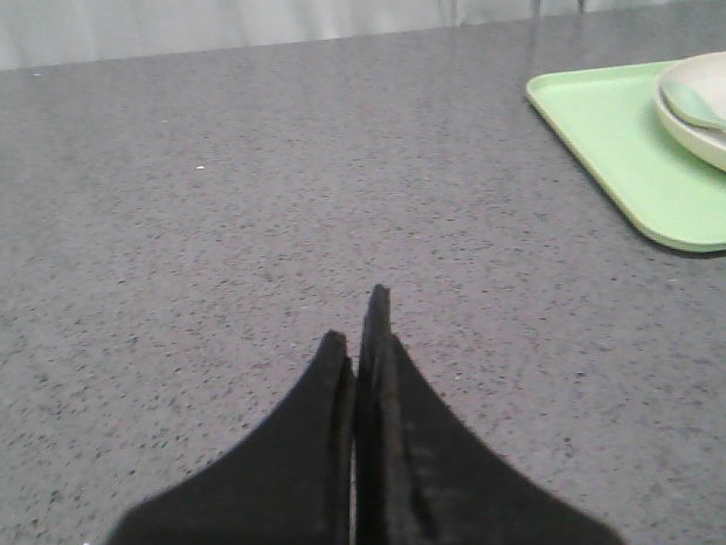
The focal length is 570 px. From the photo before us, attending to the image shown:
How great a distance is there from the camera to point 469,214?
0.409m

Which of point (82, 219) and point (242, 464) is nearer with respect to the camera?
point (242, 464)

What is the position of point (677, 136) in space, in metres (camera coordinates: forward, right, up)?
(0.432, 0.238, 0.103)

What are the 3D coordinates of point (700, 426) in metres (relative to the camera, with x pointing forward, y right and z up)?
(0.272, 0.158, -0.071)

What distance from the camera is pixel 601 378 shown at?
297 mm

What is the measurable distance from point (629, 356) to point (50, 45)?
690 millimetres

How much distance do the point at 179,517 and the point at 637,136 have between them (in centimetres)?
50.2

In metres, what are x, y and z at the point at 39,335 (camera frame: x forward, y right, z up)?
(0.345, -0.191, -0.037)

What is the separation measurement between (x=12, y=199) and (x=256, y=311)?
25.7cm

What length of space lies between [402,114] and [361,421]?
461mm

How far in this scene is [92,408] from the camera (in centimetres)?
30.3

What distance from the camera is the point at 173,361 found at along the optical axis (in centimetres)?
32.2

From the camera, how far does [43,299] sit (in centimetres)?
36.8

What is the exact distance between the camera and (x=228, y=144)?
0.511 m

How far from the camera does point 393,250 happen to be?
38.3 centimetres

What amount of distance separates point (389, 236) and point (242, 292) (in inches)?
4.20

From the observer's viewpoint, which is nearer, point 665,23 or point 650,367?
point 650,367

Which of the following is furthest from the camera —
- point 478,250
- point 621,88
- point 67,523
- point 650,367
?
point 621,88

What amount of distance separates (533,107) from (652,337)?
0.933ft

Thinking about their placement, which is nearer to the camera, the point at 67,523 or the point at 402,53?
the point at 67,523

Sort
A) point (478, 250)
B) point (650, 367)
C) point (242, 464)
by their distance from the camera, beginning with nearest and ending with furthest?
point (242, 464) < point (650, 367) < point (478, 250)

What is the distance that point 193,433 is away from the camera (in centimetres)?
28.7

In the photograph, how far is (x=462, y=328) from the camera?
328 mm
